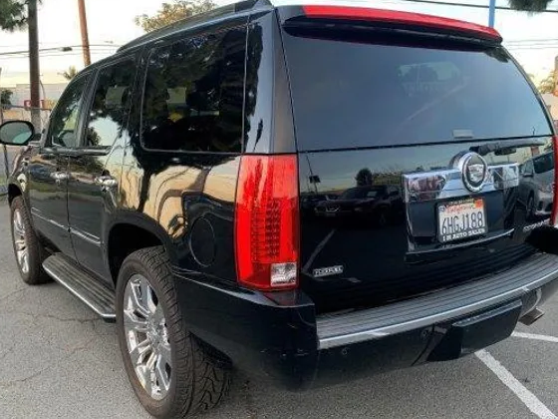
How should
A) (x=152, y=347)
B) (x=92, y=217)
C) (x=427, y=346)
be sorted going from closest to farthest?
(x=427, y=346) → (x=152, y=347) → (x=92, y=217)

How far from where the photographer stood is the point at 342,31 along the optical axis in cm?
245

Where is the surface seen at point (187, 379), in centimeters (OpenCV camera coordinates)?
(-43, 80, 266)

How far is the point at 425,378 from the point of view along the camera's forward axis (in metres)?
3.33

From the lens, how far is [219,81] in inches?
96.9

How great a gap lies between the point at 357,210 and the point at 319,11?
831 millimetres

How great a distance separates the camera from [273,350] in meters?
2.17

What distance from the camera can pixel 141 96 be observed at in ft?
10.0

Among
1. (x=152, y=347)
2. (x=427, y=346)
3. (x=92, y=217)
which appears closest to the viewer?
(x=427, y=346)

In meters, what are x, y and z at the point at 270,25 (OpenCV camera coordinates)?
(-0.03, -0.73, 2.31)

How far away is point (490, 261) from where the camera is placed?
2.86 metres

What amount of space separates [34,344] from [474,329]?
9.75ft

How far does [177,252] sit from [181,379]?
2.07 ft

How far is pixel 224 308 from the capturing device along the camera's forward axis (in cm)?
229

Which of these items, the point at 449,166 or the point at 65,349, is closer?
the point at 449,166

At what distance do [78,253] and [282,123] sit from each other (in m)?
2.29

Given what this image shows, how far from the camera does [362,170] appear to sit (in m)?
2.32

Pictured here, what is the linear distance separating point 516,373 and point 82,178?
291 cm

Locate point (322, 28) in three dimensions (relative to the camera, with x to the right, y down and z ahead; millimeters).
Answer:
(180, -751, 2404)

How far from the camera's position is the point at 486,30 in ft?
9.91

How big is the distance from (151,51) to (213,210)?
1230mm

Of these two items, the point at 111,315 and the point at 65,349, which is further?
the point at 65,349

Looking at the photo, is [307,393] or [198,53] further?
[307,393]
